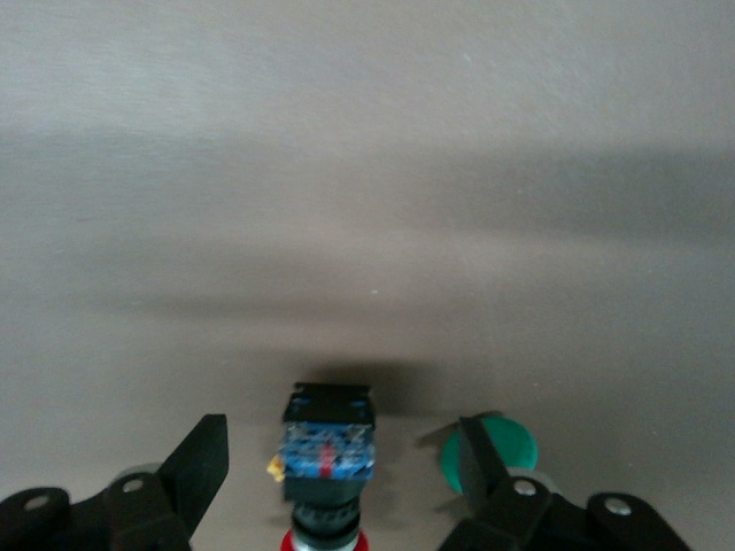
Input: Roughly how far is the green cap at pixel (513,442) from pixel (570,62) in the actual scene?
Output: Approximately 14.3 cm.
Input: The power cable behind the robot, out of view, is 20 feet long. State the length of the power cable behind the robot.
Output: 20 feet
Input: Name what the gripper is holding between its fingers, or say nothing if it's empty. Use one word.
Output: Nothing
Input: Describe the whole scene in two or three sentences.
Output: Two black gripper fingers reach in from the bottom corners over a plain, greyish surface with soft shadows. Between them is an object with a black top, a blue patterned band and some red at its base. A round green item sits partly behind the right finger.
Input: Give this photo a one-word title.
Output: Gripper
